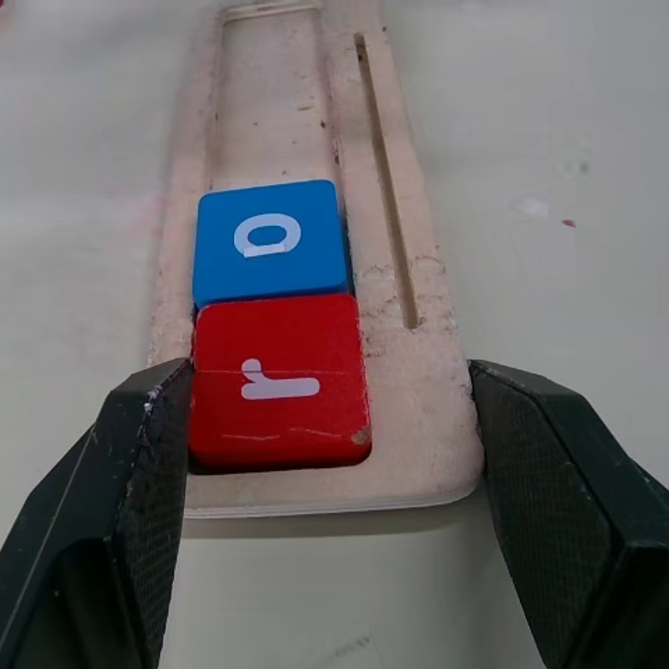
Operator: Identify whichever of the wooden tray at <290, 98> and the blue block at <269, 240> lies farther from the camera.
[1] the blue block [2] the wooden tray
Robot: 2
Operator: Looking at the picture, what's the actual width of the blue block at <269, 240>?
[1] 0.6 inches [2] 2.4 inches [3] 1.2 inches
Robot: 3
